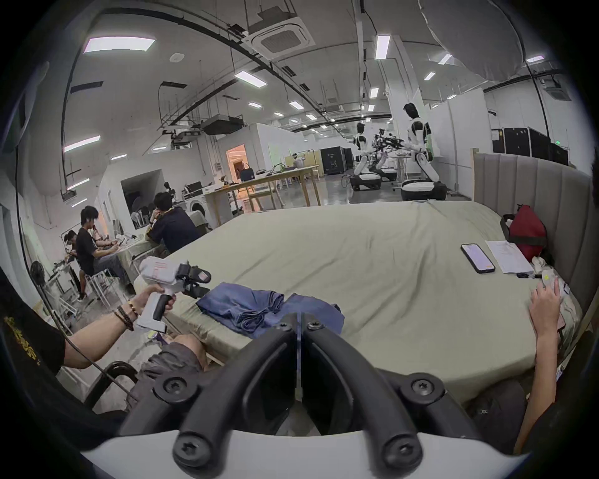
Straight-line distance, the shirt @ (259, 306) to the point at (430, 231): 72.0 centimetres.
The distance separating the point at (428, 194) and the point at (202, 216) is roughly 313.2 centimetres.
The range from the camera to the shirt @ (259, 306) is 41.9 centimetres.
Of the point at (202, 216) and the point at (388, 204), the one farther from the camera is the point at (202, 216).
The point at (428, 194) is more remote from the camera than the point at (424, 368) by 178.7 centimetres.
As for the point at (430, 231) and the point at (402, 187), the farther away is the point at (402, 187).
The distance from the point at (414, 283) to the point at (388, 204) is 81.8 centimetres.
